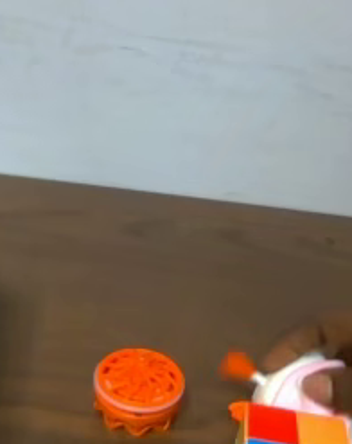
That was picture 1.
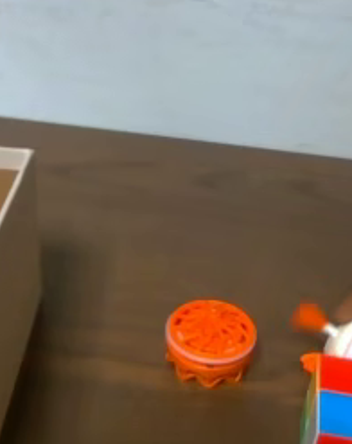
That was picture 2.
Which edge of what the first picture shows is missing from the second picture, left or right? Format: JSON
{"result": "right"}
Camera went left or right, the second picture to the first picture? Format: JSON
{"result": "right"}
